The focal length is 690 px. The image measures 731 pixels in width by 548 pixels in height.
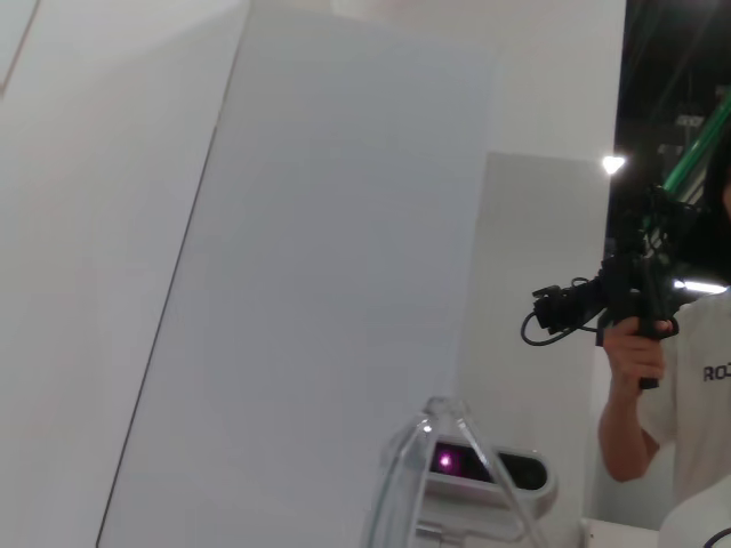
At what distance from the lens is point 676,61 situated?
5.07m

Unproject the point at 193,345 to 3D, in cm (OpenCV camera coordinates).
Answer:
(-21.0, 8.7, 89.1)

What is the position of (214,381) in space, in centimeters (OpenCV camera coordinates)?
(-18.0, 13.1, 87.3)

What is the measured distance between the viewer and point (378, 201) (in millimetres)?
949

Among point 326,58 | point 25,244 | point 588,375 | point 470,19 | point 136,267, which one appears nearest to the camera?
point 25,244

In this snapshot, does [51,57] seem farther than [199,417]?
No

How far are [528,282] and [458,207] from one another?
1.28m

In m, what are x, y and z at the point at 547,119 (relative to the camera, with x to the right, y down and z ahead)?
(0.623, -0.522, 2.302)

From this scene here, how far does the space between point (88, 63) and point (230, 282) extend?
33.3cm

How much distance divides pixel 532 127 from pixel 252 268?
5.339ft

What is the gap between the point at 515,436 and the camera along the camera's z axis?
2008mm

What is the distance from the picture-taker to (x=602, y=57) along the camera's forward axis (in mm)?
2337

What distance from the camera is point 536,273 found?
85.14 inches

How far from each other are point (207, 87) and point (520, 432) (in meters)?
1.44

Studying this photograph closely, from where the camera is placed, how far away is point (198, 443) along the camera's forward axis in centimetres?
84.9

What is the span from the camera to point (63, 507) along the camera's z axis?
0.74 meters

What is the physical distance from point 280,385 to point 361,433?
11.7 centimetres

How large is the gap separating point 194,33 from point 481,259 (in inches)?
57.32

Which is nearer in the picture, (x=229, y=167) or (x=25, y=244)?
(x=25, y=244)

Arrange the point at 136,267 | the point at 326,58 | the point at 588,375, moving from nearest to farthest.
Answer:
the point at 136,267, the point at 326,58, the point at 588,375

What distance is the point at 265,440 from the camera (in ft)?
2.78

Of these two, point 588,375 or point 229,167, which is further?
point 588,375

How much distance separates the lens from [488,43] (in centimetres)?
240.8
